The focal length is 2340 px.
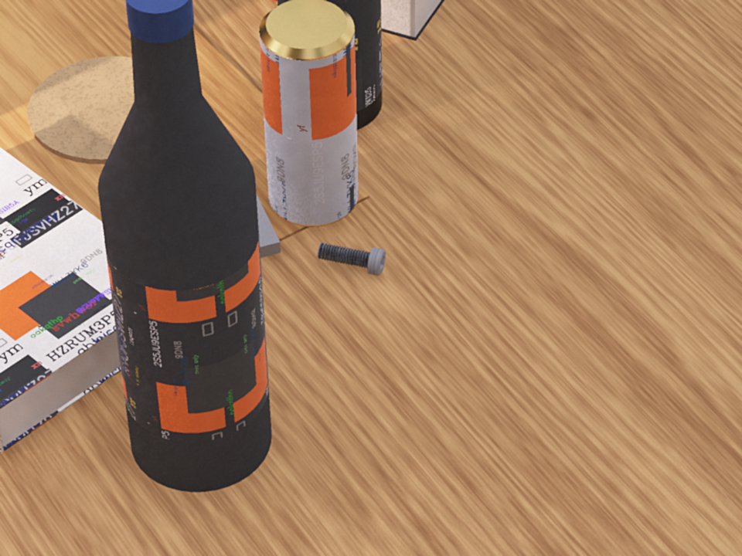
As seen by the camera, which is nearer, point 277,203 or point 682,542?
point 682,542

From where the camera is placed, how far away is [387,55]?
1488mm

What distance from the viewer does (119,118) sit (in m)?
1.438

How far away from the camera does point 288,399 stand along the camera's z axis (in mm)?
1278

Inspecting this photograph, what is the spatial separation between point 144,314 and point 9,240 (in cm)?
20.3

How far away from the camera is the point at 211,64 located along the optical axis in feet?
4.858

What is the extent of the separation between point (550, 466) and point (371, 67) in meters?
0.298

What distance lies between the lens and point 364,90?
1.416 m

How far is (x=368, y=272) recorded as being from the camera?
52.80 inches

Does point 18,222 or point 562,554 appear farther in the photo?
point 18,222

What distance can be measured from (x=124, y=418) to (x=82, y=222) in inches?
5.04

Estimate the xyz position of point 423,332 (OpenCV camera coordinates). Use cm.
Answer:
(2.9, 3.1, 131.3)

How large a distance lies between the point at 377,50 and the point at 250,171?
0.991ft

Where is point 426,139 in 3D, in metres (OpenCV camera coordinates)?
(0.034, -0.085, 1.430)

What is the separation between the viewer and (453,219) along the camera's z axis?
137.9 centimetres

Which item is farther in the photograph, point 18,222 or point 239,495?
point 18,222

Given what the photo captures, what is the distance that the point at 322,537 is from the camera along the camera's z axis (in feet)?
3.967

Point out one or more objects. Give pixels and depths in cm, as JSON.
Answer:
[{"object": "bolt", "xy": [354, 257], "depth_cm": 134.2}]
